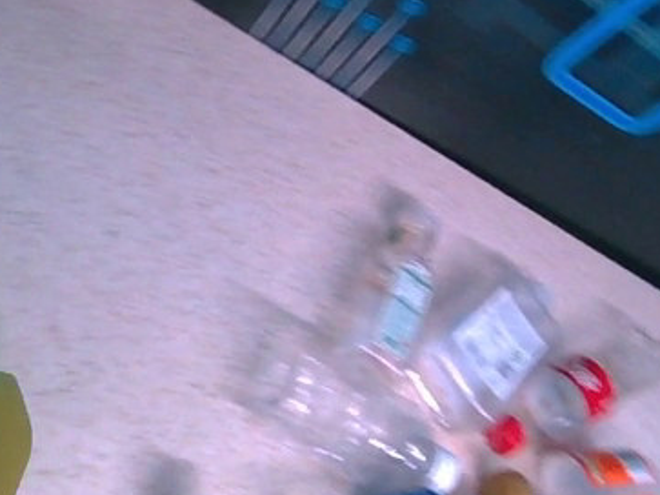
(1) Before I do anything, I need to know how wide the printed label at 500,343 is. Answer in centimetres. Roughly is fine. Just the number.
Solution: 7
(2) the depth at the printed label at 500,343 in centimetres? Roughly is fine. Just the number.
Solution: 58
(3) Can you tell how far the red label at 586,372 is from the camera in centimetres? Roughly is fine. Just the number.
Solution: 61
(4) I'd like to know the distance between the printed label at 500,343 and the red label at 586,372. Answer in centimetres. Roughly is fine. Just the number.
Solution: 9
